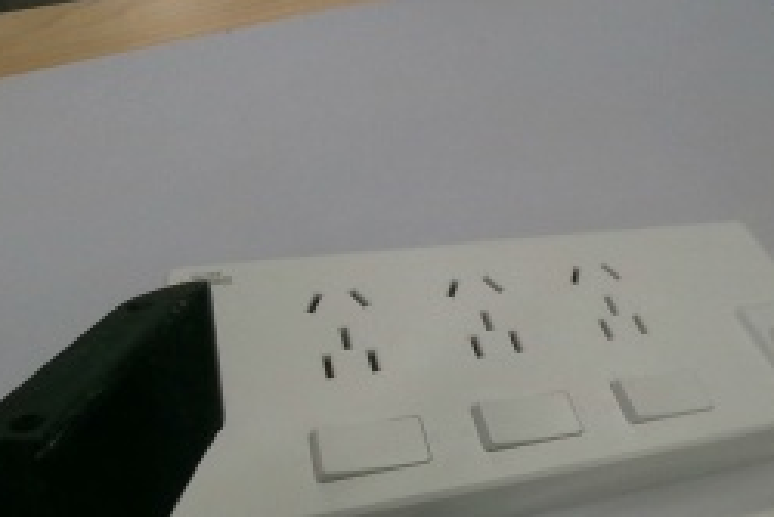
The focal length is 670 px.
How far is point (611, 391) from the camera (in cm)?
19.6
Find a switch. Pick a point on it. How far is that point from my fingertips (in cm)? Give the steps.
Where the fingertips would meet: pixel (494, 314), depth ≈ 11.4 cm
Switch: pixel (379, 447), depth ≈ 17.2 cm
Ahead = object depth - fingertip depth = 17.2 - 11.4 = 5.8 cm
Right of the fingertips ≈ -2.4 cm
Down from the fingertips ≈ 3.8 cm
Distance = sqrt(ahead^2 + right^2 + down^2) = sqrt(5.8^2 + (-2.4)^2 + 3.8^2) = 7.3 cm
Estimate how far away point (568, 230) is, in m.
0.281
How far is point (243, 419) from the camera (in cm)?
17.2
